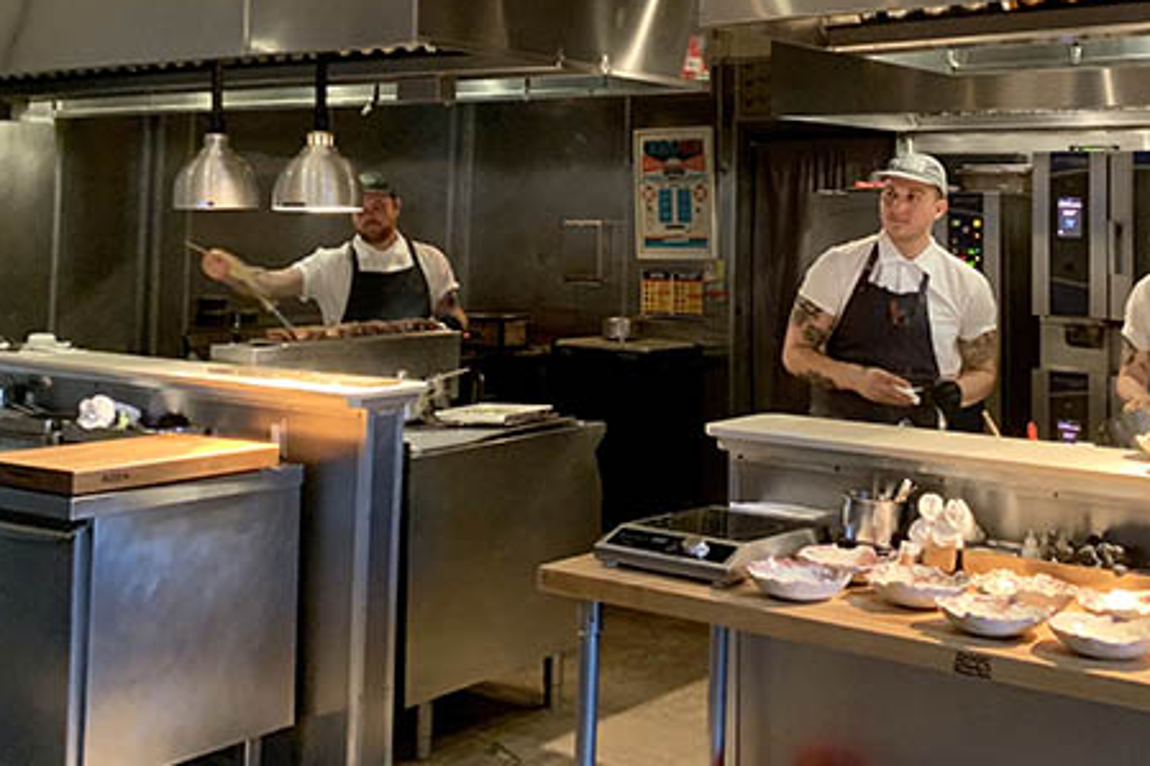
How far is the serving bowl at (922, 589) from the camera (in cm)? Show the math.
Edge pixels: (870, 575), (964, 586)
Actual size ~ 19.7 cm
Size in the image = sqrt((964 - 870)**2 + (586 - 575)**2) = 95 px
Focal length ~ 1390 px
Distance from the camera = focal length * actual size / size in the image = 1390 * 19.7 / 95 = 288.2 cm
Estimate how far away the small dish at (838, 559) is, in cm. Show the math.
Edge pixels: (803, 547), (869, 574)
Actual size ~ 16.1 cm
Size in the image = sqrt((869 - 803)**2 + (574 - 547)**2) = 71 px
Distance from the camera = focal length * actual size / size in the image = 1390 * 16.1 / 71 = 315.2 cm
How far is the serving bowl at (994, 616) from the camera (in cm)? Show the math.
Edge pixels: (939, 605), (1045, 620)
Actual size ~ 20.6 cm
Size in the image = sqrt((1045 - 939)**2 + (620 - 605)**2) = 107 px
Distance from the camera = focal length * actual size / size in the image = 1390 * 20.6 / 107 = 267.6 cm
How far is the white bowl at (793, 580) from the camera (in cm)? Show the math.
Edge pixels: (747, 568), (848, 585)
Actual size ~ 21.5 cm
Size in the image = sqrt((848 - 747)**2 + (585 - 568)**2) = 102 px
Distance from the camera = focal length * actual size / size in the image = 1390 * 21.5 / 102 = 293.0 cm
